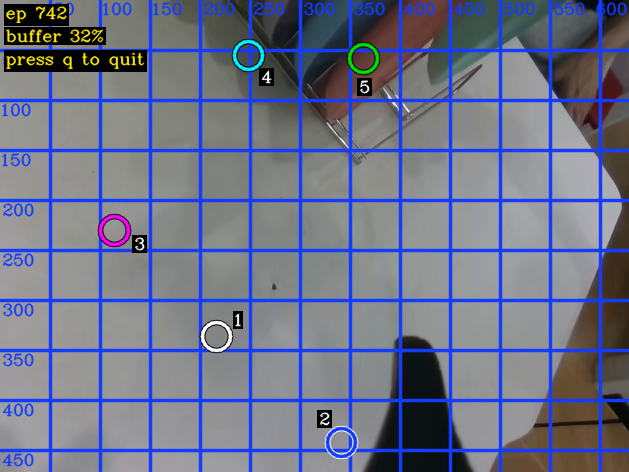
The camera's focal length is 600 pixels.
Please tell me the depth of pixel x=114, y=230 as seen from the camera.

Approximately 37.3 centimeters

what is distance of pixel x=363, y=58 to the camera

Approximately 38.3 centimeters

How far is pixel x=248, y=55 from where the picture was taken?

Approximately 48.2 centimeters

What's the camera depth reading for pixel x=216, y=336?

Approximately 39.2 centimeters

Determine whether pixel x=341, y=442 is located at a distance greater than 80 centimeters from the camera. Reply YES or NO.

NO

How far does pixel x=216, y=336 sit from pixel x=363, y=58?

Approximately 20.2 centimeters

